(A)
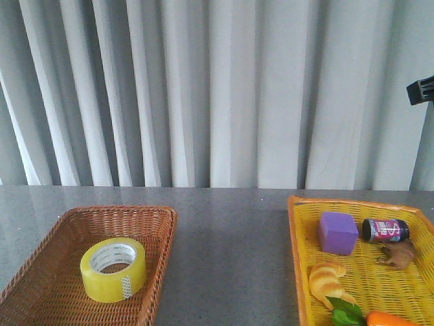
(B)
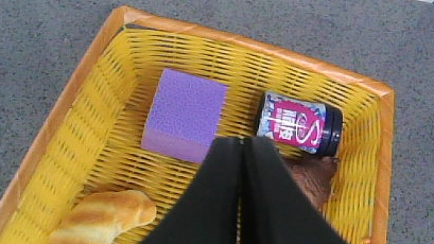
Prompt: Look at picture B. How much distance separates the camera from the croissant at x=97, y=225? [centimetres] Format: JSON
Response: {"result_cm": 41.1}

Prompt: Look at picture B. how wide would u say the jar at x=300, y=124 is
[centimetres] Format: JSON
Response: {"result_cm": 4.5}

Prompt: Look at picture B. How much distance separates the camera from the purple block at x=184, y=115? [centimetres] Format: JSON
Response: {"result_cm": 45.2}

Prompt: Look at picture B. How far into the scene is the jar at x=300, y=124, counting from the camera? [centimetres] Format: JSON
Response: {"result_cm": 48.7}

